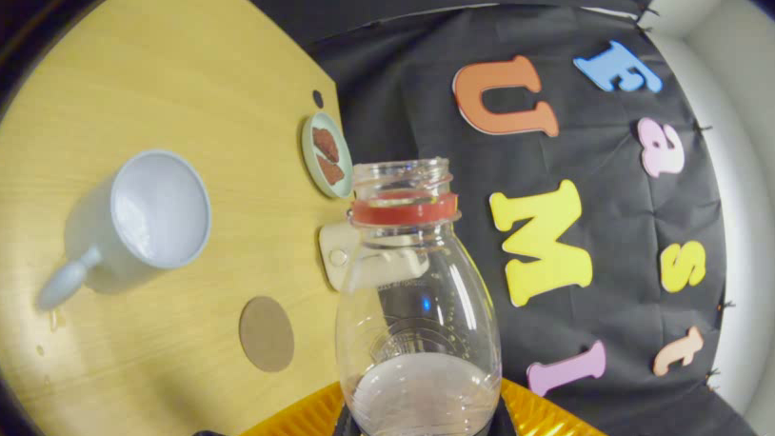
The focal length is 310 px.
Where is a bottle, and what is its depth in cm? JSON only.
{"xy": [418, 342], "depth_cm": 9.3}
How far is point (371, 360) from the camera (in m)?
0.096
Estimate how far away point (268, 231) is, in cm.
44.6
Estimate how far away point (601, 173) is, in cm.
84.0
